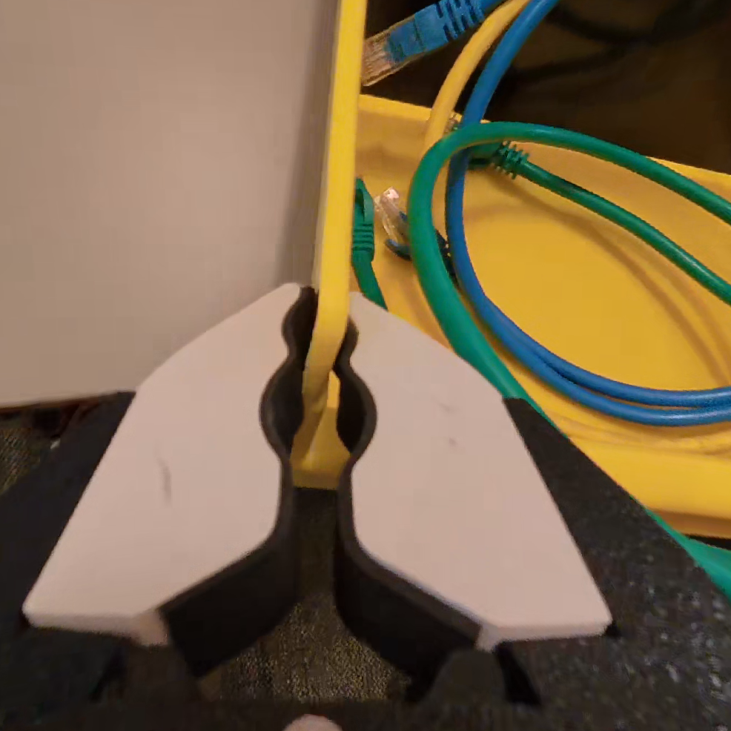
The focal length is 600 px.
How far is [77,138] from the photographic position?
232mm

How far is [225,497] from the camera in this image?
0.076 meters

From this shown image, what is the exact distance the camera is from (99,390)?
22.6 centimetres

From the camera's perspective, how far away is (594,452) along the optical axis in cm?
15.9

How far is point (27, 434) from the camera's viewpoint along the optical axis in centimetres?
86.5

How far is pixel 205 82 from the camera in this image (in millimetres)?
248

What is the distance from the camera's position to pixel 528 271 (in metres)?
0.239

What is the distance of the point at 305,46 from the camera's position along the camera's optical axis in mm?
261

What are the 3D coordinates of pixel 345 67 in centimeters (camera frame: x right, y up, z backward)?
(-0.5, 6.5, -12.7)

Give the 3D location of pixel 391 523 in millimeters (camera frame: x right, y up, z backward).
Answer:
(3, -19, -75)

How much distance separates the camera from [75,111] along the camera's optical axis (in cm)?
23.3

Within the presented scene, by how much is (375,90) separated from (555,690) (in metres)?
0.228

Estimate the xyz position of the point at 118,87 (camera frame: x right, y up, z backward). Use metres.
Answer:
(-0.104, 0.117, -0.238)
